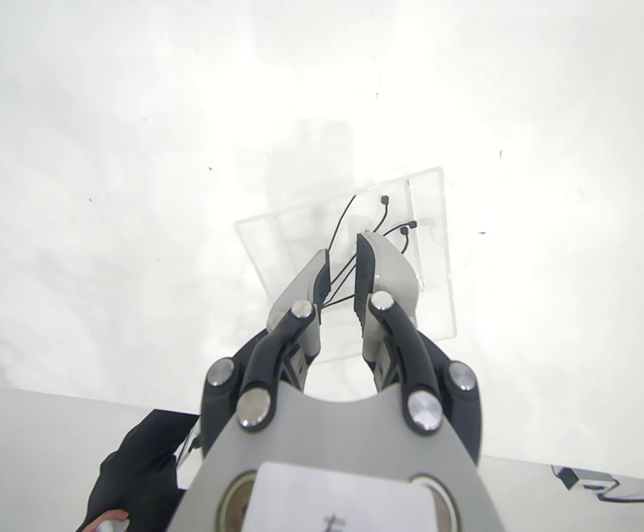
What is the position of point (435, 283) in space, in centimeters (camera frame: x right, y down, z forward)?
(6.7, 2.5, 15.9)

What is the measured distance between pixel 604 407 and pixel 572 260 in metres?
0.178

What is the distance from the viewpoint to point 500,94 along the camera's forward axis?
4.59 inches

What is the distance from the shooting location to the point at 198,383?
0.641 ft

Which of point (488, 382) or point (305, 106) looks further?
point (488, 382)

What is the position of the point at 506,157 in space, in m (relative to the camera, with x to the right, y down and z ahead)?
(0.094, -0.052, 0.128)

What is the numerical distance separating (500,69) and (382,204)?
8.7cm

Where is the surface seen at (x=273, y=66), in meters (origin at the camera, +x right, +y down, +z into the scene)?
(-0.034, -0.091, 0.112)

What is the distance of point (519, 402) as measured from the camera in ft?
0.676

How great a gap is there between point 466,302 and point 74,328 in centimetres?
29.8

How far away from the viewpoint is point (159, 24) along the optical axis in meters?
0.106

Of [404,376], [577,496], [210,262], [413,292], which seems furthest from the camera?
[577,496]

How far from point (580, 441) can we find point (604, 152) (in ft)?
0.957

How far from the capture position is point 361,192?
135mm

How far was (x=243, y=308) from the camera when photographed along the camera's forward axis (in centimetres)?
16.6

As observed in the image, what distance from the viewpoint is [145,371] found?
7.46 inches

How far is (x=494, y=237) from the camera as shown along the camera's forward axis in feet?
0.478

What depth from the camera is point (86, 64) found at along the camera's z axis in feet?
0.365

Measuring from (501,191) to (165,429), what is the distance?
3.018 feet

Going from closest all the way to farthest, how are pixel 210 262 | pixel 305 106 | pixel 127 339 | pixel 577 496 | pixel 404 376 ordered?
1. pixel 404 376
2. pixel 305 106
3. pixel 210 262
4. pixel 127 339
5. pixel 577 496

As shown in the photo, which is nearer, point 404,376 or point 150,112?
point 404,376

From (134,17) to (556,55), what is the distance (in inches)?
8.04

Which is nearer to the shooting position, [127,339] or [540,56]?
[540,56]
